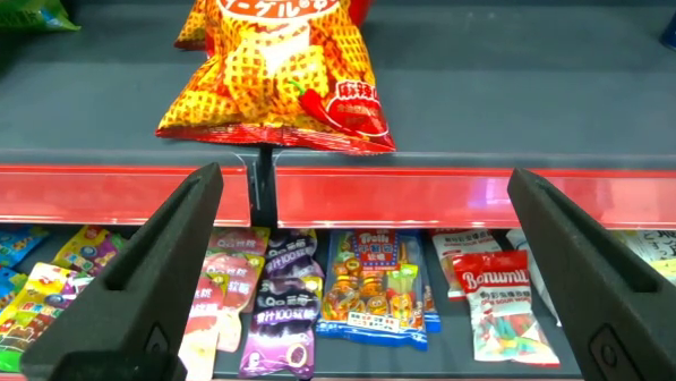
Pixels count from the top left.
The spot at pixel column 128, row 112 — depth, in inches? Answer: 10.5 inches
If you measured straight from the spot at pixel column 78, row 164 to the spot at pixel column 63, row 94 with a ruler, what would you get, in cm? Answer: 9.6 centimetres
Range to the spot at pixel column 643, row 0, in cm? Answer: 44.7 centimetres
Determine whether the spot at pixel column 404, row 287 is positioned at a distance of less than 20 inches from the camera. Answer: no
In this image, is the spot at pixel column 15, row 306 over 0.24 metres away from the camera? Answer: yes
